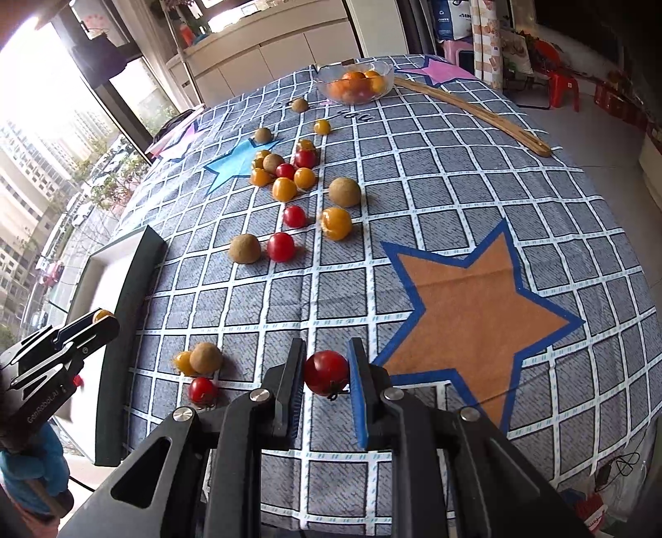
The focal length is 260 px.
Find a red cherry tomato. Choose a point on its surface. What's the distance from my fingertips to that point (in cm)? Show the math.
Where the fingertips would meet: pixel (326, 352), depth ≈ 12.9 cm
Red cherry tomato: pixel (326, 371), depth ≈ 9.8 cm
Ahead = object depth - fingertip depth = 9.8 - 12.9 = -3.1 cm
Right of the fingertips ≈ 0.0 cm
Down from the fingertips ≈ 0.0 cm
Total distance = sqrt(ahead^2 + right^2 + down^2) = sqrt((-3.1)^2 + 0.0^2 + 0.0^2) = 3.1 cm
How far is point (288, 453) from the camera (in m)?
0.130
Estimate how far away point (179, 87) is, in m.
1.123
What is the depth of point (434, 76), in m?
0.318
